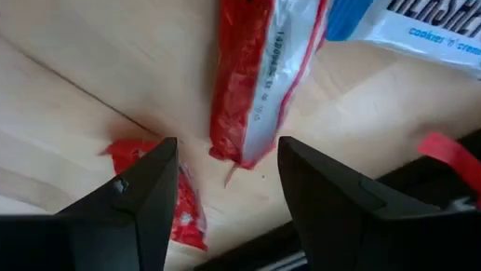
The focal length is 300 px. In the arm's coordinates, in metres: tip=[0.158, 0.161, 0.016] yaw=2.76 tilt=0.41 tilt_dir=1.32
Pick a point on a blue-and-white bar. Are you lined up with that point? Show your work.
Blue-and-white bar: pixel (419, 0)
Going straight down, the gripper lands at: (234, 137)
Gap right in the picture ~ 0.057 m
Gap up in the picture ~ 0.046 m
Picture right, in the arm's axes = (cos(yaw), sin(yaw)) = (cos(2.76), sin(2.76)) = (-0.928, 0.372)
Picture up, in the arm's axes = (-sin(yaw), cos(yaw)) = (-0.372, -0.928)
Move = gap right * picture right + gap up * picture up = 0.057 * (-0.928, 0.372) + 0.046 * (-0.372, -0.928) = (-0.070, -0.021) m
Goal = tip + move = (0.158, 0.161) + (-0.070, -0.021) = (0.088, 0.140) m
Distance to move = sqrt((-0.070)**2 + (-0.021)**2) = 0.073 m
Lined up (within 0.02 m)? 0.073 >= 0.02, so no
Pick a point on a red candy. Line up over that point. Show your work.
Red candy: pixel (258, 66)
Going straight down, the gripper lands at: (234, 137)
Gap right in the picture ~ 0.006 m
Gap up in the picture ~ 0.030 m
Picture right, in the arm's axes = (cos(yaw), sin(yaw)) = (cos(2.76), sin(2.76)) = (-0.928, 0.372)
Picture up, in the arm's axes = (-sin(yaw), cos(yaw)) = (-0.372, -0.928)
Move = gap right * picture right + gap up * picture up = 0.006 * (-0.928, 0.372) + 0.030 * (-0.372, -0.928) = (-0.017, -0.026) m
Goal = tip + move = (0.158, 0.161) + (-0.017, -0.026) = (0.141, 0.135) m
Distance to move = sqrt((-0.017)**2 + (-0.026)**2) = 0.031 m
Lined up already (within 0.02 m)? 0.031 >= 0.02, so no
